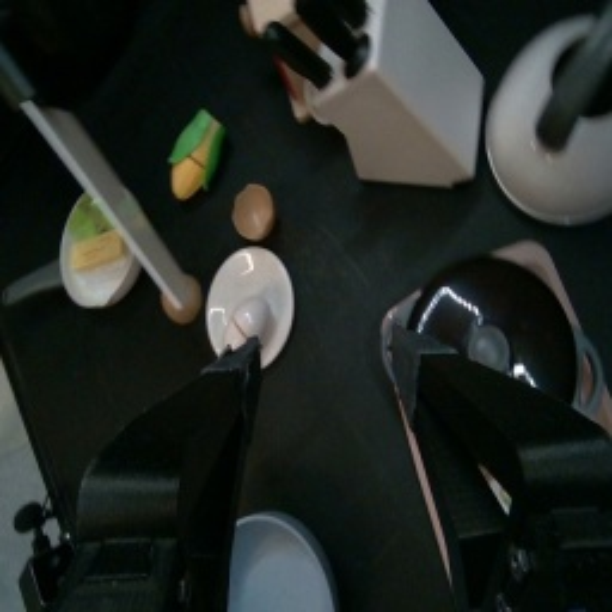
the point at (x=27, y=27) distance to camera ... 463 mm
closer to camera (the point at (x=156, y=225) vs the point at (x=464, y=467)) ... The point at (x=464, y=467)
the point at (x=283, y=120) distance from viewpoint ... 410 mm
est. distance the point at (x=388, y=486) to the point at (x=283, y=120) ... 300 mm
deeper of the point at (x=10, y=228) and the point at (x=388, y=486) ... The point at (x=10, y=228)
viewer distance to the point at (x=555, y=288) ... 297 mm
